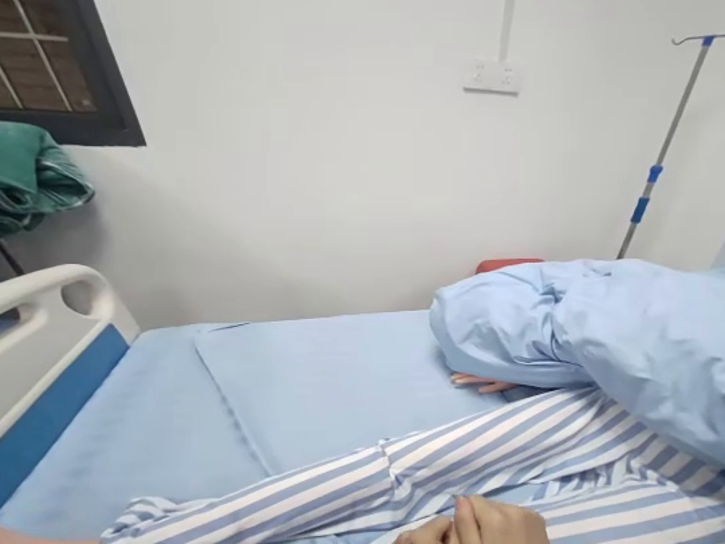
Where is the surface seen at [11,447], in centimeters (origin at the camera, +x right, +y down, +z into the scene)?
(-48.7, 33.3, 64.0)

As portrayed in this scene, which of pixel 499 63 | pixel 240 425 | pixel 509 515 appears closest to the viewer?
pixel 509 515

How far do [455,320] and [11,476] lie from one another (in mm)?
716

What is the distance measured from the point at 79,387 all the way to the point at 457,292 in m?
0.717

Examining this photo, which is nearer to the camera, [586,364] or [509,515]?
[509,515]

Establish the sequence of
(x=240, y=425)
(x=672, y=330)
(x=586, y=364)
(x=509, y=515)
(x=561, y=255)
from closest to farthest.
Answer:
(x=509, y=515)
(x=672, y=330)
(x=586, y=364)
(x=240, y=425)
(x=561, y=255)

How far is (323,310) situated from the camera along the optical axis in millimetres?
1493

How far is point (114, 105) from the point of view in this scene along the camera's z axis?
135.9 cm

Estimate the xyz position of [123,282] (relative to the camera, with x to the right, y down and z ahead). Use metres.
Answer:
(-0.752, 0.070, 1.545)

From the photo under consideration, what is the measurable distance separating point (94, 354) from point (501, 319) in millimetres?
781

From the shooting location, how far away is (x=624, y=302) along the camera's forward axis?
0.529 metres

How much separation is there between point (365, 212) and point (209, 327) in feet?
2.198

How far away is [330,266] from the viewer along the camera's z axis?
1474mm

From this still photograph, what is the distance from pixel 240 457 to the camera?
631mm

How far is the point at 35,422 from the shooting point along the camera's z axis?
69.7cm

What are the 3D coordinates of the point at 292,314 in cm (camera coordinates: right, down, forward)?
(-23.1, 20.6, 150.4)

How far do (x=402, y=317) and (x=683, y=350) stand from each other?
2.369ft

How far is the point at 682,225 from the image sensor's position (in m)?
1.345

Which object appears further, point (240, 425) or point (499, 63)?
point (499, 63)

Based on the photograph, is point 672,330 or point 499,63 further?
point 499,63

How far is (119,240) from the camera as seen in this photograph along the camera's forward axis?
148.2cm

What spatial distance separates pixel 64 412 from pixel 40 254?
89.1 cm

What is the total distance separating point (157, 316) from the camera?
155.8 cm
